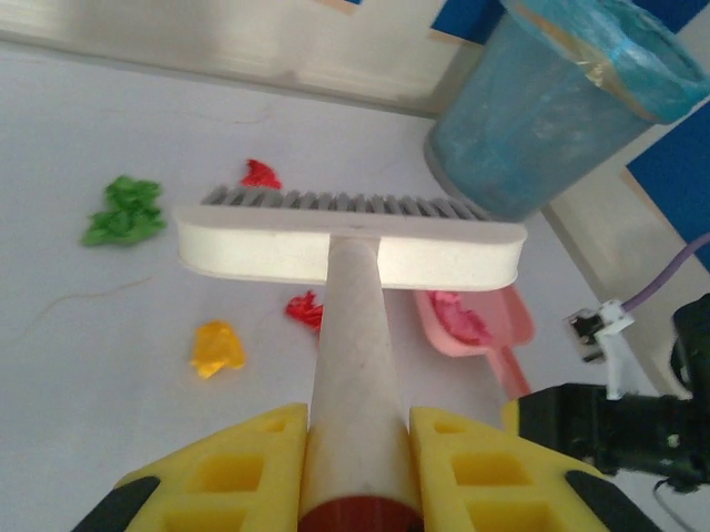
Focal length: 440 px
1. Can you tell me which is farther away, the brush @ (350, 246) or the point at (121, 405)?
I'd go with the point at (121, 405).
2. In this picture, how far from the camera is the table @ (78, 376)?
About 31.1 cm from the camera.
3. what depth is the point at (392, 387) at
Roughly 9.9 cm.
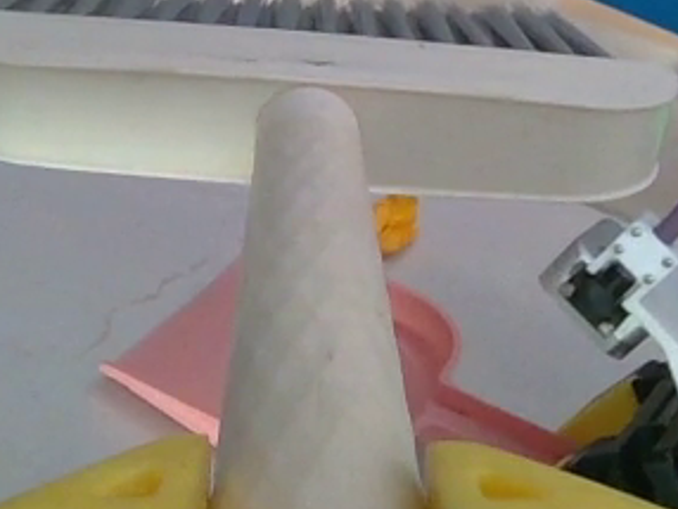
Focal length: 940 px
4. Can you tell me which is farther away, the brush @ (299, 81) or the point at (245, 465)?
I'd go with the brush @ (299, 81).
5. In this picture, how far from the camera is the point at (276, 325)?
About 10.9 cm from the camera.
6. what depth is the point at (328, 507) at
Roughly 8.2 cm.
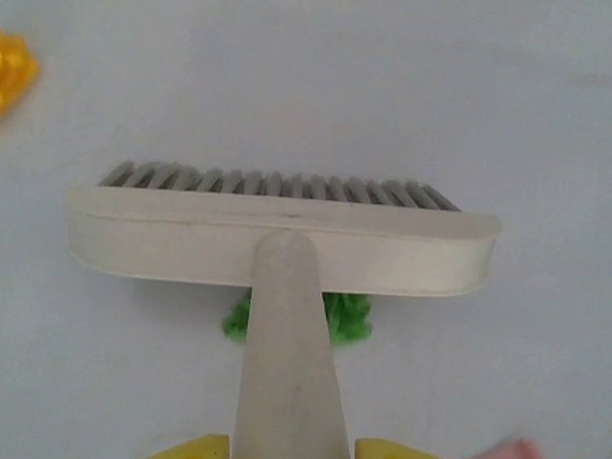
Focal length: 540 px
7. Can you tell me which is farther away, the small brush @ (281, 237) or the green paper scrap @ (345, 317)?
I'd go with the green paper scrap.
8. In this picture, how far from the camera is the point at (92, 393)?
About 23.7 cm from the camera.
9. what depth is the point at (377, 340) at
Roughly 26.1 cm.
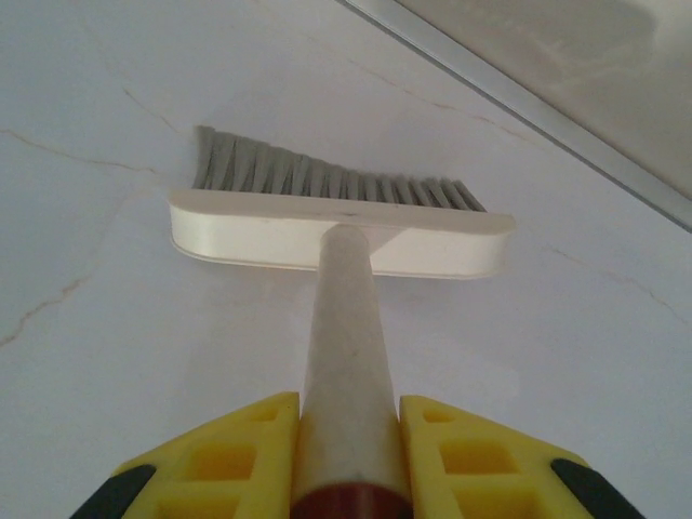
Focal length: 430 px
10. Can you tell me which is farther away, the hand brush @ (341, 233) or the point at (462, 446)?
I'd go with the hand brush @ (341, 233).
11. In this picture, how far from the camera is the point at (102, 274)?
About 22.0 cm from the camera.
12. what depth is the point at (175, 416) at
Roughly 22.4 cm.
